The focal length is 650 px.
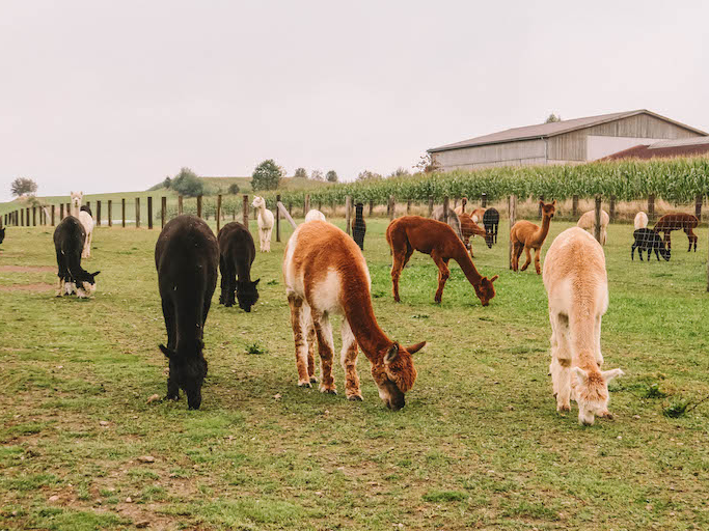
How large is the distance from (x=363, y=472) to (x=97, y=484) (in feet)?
6.64

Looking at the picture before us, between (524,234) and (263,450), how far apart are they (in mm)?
15036

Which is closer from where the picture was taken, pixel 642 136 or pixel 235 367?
pixel 235 367

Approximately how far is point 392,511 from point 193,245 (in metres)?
3.84

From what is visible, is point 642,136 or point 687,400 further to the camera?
point 642,136

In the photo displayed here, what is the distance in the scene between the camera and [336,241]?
7.29 meters

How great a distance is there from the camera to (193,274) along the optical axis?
6905mm

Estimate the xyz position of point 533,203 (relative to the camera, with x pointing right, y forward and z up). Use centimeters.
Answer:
(1120, 4035, 387)

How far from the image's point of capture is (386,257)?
23.9 metres

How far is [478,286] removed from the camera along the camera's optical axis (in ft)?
46.2

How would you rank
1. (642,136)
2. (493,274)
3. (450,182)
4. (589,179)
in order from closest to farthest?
(493,274), (589,179), (450,182), (642,136)

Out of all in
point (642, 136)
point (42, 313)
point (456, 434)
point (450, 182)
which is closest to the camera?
point (456, 434)

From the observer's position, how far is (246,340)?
10503 millimetres

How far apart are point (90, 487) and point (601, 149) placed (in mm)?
56967

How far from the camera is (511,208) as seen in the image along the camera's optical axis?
2190 centimetres

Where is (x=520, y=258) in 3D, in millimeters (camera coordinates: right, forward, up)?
(5996, 23219, 243)

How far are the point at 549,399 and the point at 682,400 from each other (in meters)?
1.44

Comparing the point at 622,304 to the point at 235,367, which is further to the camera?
the point at 622,304

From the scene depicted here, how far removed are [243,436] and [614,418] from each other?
3638 mm

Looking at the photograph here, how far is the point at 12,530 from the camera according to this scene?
4.07m

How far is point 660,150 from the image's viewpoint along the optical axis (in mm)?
52147

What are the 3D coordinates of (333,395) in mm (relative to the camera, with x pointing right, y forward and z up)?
(-237, 7390, -1492)

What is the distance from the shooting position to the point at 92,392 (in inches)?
283
